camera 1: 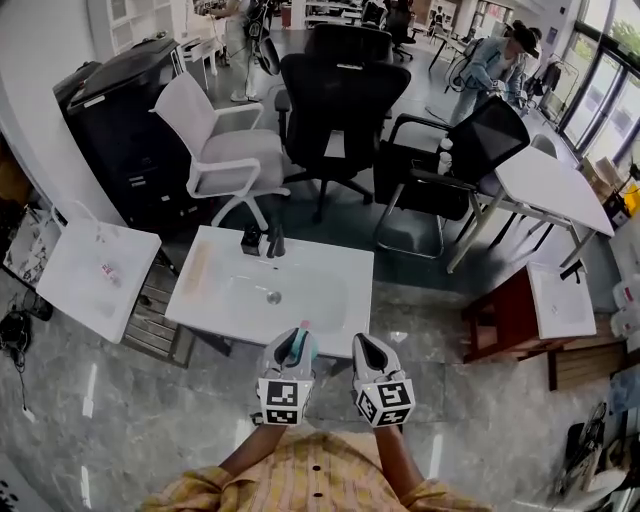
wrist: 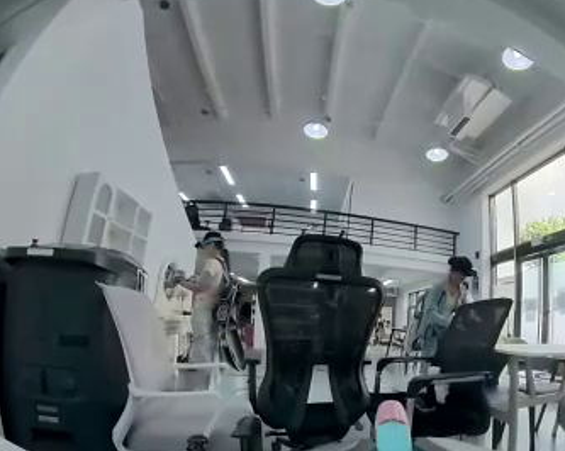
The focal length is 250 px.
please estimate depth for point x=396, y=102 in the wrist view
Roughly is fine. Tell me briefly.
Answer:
Approximately 16 feet.
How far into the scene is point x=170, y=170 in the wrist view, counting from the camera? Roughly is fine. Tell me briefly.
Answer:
Close to 13 feet.
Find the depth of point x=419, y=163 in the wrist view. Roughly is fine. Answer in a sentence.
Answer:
Its depth is about 20 feet.
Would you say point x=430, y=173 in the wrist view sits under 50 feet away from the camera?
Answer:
yes
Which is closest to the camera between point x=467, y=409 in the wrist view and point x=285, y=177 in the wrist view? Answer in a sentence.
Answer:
Point x=467, y=409 in the wrist view sits closer.
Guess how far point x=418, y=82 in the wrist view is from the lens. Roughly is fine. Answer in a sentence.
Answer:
That's 14 feet.
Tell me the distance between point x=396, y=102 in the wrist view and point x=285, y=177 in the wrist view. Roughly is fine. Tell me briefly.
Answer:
About 11 feet, straight-line.
